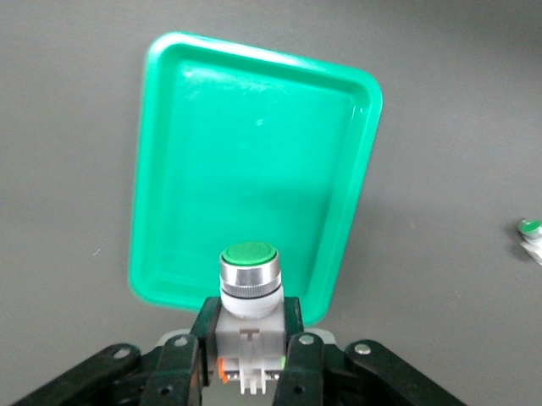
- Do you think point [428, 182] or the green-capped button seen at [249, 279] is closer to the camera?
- the green-capped button seen at [249, 279]
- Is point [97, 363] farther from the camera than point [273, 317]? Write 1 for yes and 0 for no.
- 0
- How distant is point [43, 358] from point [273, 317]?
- ~20.4 inches
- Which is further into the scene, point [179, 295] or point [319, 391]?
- point [179, 295]
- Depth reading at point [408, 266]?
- ~18.1 inches
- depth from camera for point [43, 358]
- ~19.3 inches
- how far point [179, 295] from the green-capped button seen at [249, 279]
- ~12.9 inches
